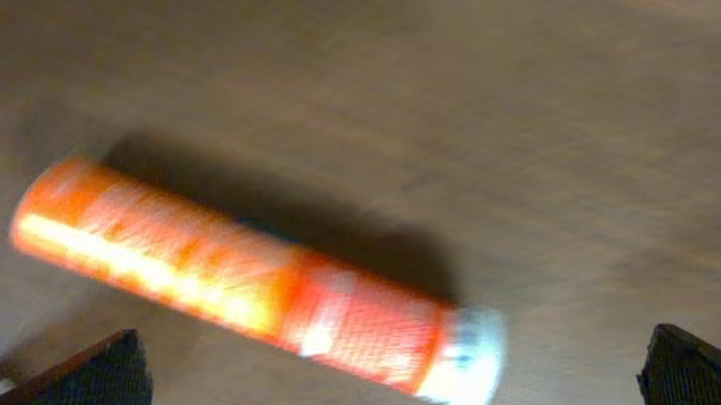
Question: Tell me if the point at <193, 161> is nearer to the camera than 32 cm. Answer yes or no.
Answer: yes

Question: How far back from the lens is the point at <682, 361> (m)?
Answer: 0.08 m

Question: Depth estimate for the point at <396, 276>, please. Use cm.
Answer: 18 cm

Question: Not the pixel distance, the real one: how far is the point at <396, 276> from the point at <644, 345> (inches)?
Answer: 4 in

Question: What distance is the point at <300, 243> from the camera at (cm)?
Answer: 18 cm

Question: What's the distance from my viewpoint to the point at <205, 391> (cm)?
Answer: 18 cm

